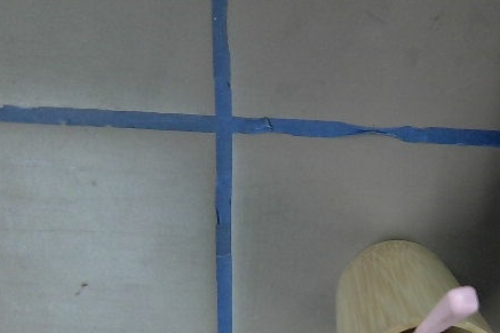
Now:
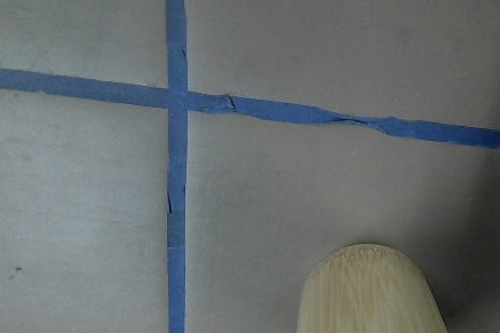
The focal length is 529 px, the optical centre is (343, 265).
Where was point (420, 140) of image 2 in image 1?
[432, 144]
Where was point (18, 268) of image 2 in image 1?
[84, 284]
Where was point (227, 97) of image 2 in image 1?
[265, 119]
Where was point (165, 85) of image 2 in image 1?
[213, 112]
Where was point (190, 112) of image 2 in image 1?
[234, 134]
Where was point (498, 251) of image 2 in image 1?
out of view
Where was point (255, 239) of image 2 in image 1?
[293, 243]
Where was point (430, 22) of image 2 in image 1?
[433, 43]
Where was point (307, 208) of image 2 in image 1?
[338, 212]
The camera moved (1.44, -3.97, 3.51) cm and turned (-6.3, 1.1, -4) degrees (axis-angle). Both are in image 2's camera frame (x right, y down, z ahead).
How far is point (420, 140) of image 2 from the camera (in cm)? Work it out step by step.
Same point in image 1: (432, 144)
Lens distortion: small
Without the rotation = (432, 144) rotated by (6.3, -1.1, 4) degrees = (435, 88)
Disparity in y = 88 - 140 = -52 px
Pixels from centre = 88 - 265 = -177 px
Depth = (focal length * move down - pixels from centre * move ahead) / disparity = (529 * (-3.97) - (-177) * 3.51) / (-52) = (-2100.13 - (-621.27)) / (-52) = -1478.86 / (-52) = 28.4 cm
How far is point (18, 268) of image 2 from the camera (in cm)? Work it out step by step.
Same point in image 1: (84, 284)
Lens distortion: small
Without the rotation = (84, 284) rotated by (6.3, -1.1, 4) degrees = (72, 207)
Disparity in y = 207 - 268 = -61 px
Pixels from centre = 207 - 265 = -58 px
Depth = (focal length * move down - pixels from centre * move ahead) / disparity = (529 * (-3.97) - (-58) * 3.51) / (-61) = (-2100.13 - (-203.58)) / (-61) = -1896.55 / (-61) = 31.1 cm
